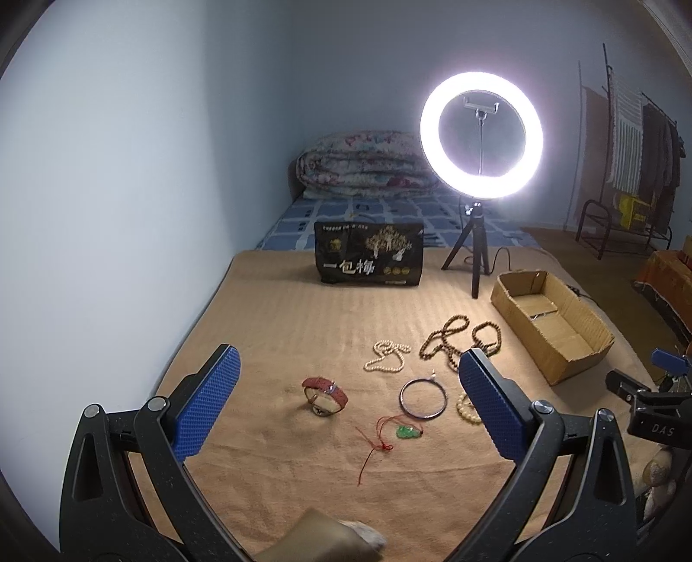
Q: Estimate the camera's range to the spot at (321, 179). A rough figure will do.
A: approx. 1.23 m
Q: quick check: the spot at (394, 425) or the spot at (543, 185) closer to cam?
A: the spot at (394, 425)
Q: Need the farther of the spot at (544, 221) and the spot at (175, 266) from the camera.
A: the spot at (544, 221)
